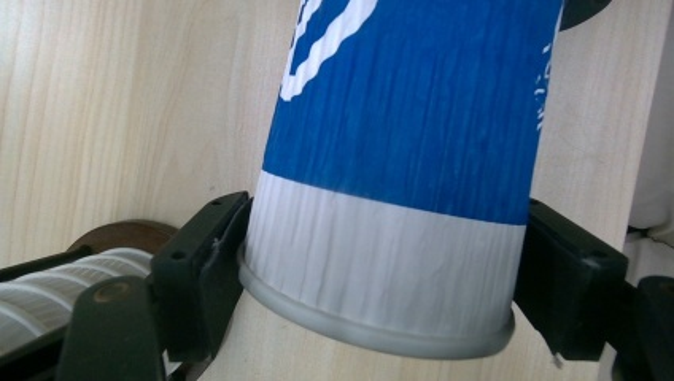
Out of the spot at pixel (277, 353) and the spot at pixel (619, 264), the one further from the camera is the spot at pixel (277, 353).
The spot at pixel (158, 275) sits 65 mm from the camera.
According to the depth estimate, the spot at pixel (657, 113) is 259 mm from the camera.
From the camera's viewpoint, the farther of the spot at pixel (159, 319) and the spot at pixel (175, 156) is the spot at pixel (175, 156).
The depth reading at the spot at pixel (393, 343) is 59 mm.
